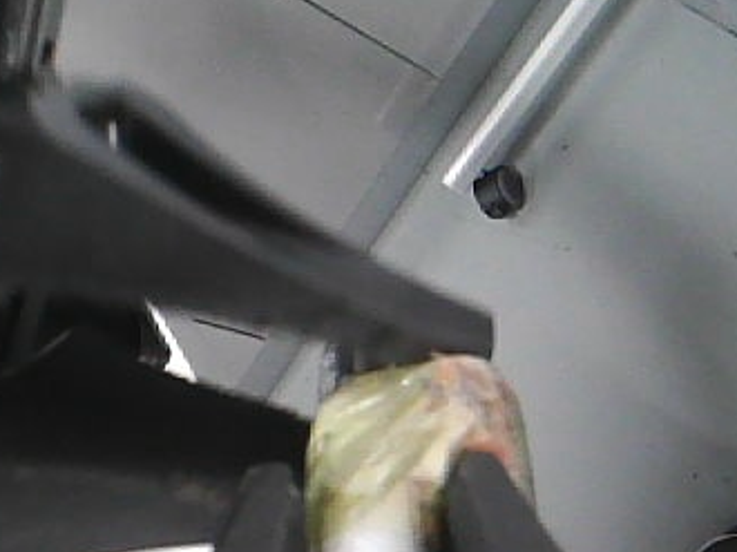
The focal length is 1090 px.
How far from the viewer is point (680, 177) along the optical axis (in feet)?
3.907

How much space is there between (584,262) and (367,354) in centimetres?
113.3

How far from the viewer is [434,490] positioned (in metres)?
0.110

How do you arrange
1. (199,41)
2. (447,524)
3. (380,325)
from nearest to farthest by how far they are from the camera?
(447,524), (380,325), (199,41)

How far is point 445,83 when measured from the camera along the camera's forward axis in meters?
1.305

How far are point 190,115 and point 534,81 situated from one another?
1.352ft

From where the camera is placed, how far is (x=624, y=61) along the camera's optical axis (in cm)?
127.2

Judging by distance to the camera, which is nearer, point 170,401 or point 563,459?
point 170,401

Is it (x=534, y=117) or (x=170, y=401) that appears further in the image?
(x=534, y=117)

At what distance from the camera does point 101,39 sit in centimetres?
104.0

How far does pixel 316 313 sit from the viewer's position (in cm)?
14.6

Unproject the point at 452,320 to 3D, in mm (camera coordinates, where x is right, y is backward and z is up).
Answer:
(12, -153, -6)

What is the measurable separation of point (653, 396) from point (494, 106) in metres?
0.404

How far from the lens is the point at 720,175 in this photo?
45.60 inches

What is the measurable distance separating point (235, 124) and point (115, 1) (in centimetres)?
20.7

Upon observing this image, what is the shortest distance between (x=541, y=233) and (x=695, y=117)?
0.726 ft

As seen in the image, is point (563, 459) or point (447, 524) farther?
point (563, 459)

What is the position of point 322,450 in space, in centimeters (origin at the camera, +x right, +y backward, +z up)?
(-0.5, -12.2, -1.9)

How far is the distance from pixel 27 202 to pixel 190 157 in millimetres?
26

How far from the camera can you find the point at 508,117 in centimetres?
130.8

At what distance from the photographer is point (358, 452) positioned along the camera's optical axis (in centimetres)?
11.8

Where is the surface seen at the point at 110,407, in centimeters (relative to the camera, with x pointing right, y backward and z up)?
(-4.0, -17.0, -2.0)

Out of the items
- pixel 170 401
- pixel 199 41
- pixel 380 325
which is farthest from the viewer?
pixel 199 41
